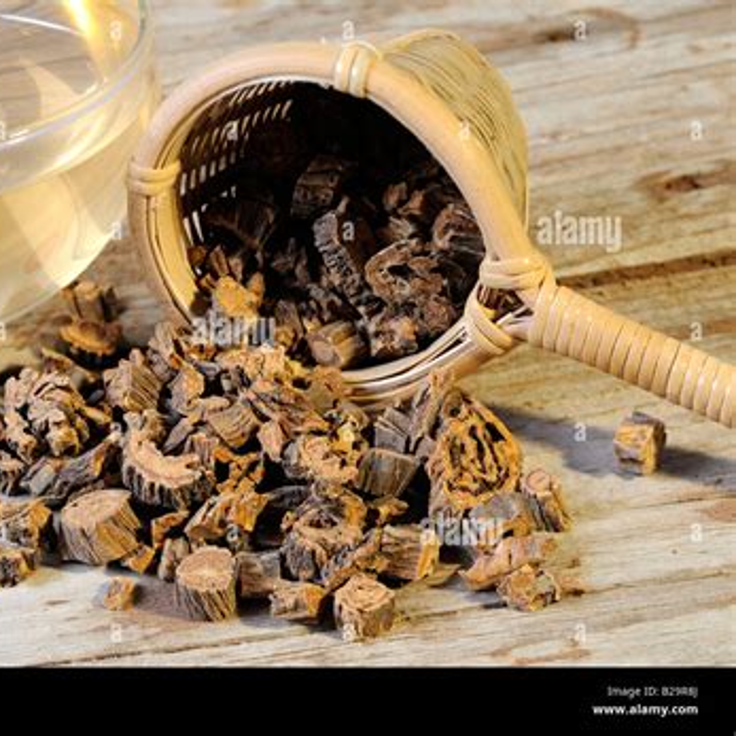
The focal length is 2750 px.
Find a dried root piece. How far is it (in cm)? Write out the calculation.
Pixel: (471, 459)
Opposite edges: (452, 514), (488, 410)
Span in pixels = √((488 − 452)² + (514 − 410)²) = 110 px
Physical span ≈ 1.8 cm
Distance from the camera = focal length × physical span / span in pixels = 2750 × 1.8 / 110 = 45.0 cm
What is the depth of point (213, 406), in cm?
44.4
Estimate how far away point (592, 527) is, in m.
0.44
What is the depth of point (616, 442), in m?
0.45
